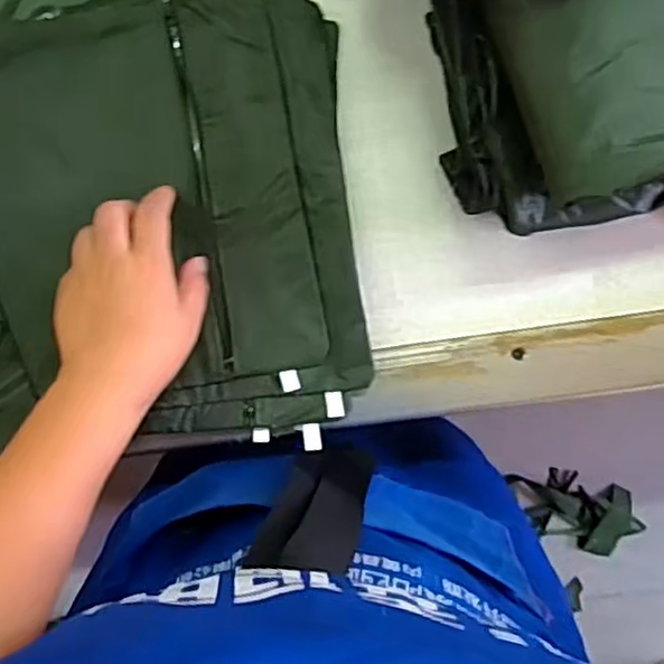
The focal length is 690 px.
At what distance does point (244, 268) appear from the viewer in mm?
468

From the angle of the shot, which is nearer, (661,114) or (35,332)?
(661,114)

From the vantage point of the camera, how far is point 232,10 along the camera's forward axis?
43.9 centimetres

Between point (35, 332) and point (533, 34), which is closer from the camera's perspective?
point (533, 34)

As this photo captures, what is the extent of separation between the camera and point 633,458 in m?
1.39

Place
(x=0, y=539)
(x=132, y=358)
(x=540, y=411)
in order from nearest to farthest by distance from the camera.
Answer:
1. (x=0, y=539)
2. (x=132, y=358)
3. (x=540, y=411)

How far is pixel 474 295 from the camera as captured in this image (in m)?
0.48

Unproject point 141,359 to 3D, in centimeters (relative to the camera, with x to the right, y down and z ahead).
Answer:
(-11.2, 1.6, 39.8)

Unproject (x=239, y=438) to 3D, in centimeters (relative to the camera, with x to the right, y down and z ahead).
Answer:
(-6.6, 7.1, 48.4)

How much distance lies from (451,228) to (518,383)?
0.370 ft

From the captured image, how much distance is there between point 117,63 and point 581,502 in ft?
4.08

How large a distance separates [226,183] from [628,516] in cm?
121.7

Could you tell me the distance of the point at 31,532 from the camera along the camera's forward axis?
0.35 meters

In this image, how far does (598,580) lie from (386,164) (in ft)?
4.06

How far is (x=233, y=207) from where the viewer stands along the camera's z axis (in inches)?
18.16

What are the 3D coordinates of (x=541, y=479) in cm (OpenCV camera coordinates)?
(37.9, 26.4, 141.1)

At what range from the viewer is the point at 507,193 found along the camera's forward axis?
41.2 centimetres

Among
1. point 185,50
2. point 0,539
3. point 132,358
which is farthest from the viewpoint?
point 185,50

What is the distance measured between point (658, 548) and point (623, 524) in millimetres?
71

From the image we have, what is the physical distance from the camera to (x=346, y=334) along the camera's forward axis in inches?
18.41

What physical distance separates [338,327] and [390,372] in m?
0.05

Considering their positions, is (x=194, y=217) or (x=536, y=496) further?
(x=536, y=496)

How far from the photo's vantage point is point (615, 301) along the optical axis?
496 millimetres
